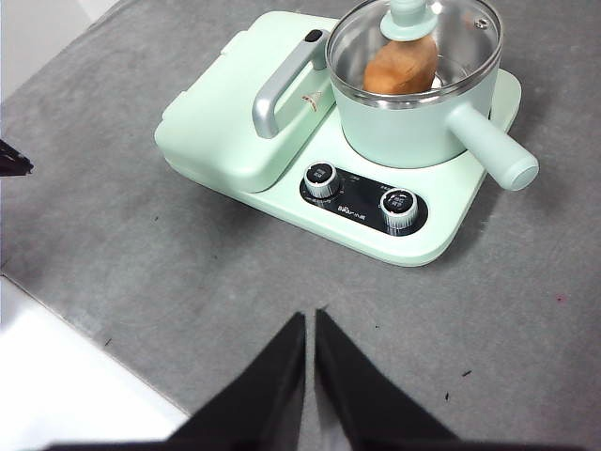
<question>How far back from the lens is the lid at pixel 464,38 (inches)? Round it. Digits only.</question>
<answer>16</answer>
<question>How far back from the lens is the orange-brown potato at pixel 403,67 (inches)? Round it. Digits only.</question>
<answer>15</answer>
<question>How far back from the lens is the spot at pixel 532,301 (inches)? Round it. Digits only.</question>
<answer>15</answer>
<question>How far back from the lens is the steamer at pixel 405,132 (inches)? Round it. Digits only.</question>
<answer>15</answer>
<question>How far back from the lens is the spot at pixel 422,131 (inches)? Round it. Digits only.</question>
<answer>15</answer>
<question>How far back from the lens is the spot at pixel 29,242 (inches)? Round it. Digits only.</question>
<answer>22</answer>
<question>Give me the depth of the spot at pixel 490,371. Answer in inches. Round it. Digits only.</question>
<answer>14</answer>
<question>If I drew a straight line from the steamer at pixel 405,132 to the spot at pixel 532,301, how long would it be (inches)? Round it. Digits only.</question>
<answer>7</answer>
